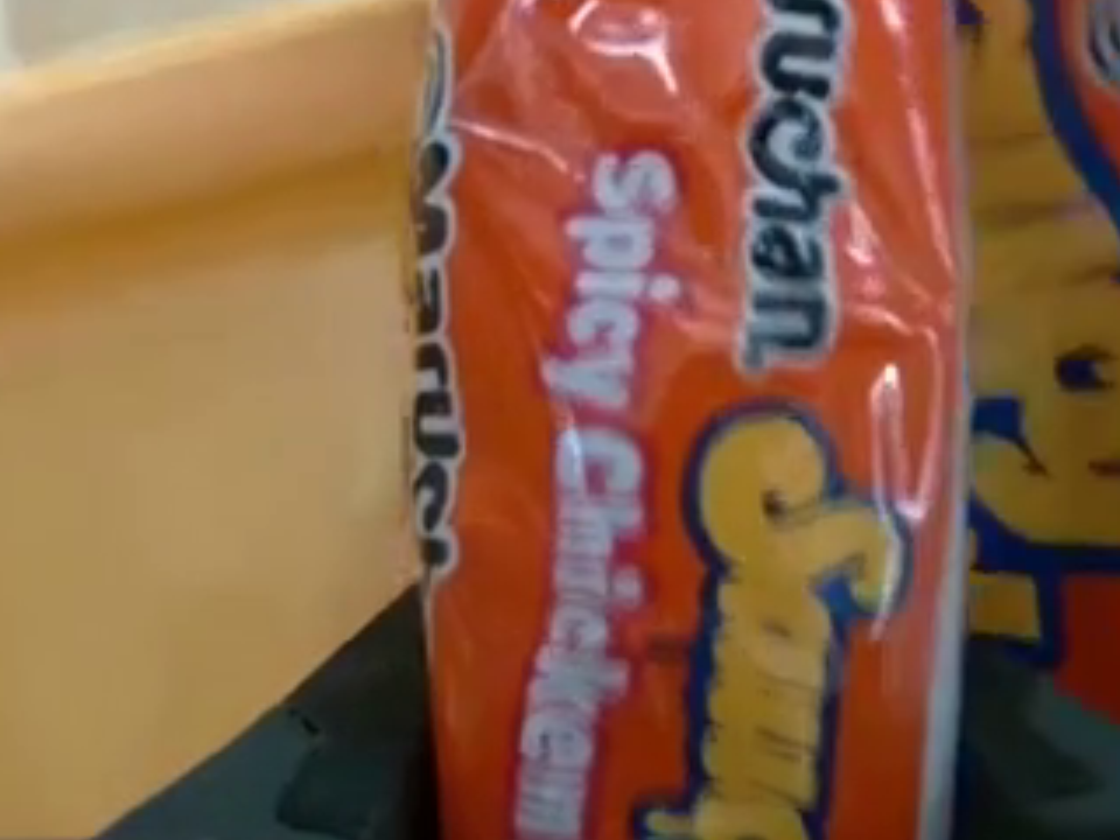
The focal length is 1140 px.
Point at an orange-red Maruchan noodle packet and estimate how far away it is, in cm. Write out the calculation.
Position in the image: (691, 400)
Edges: (414, 430), (960, 430)
Apparent size = 960 − 414 = 546 px
True size ≈ 3.3 cm
Distance = focal length × true size / apparent size = 1140 × 3.3 / 546 = 6.9 cm
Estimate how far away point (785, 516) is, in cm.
6.5
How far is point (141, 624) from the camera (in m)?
0.16
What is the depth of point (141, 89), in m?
0.14
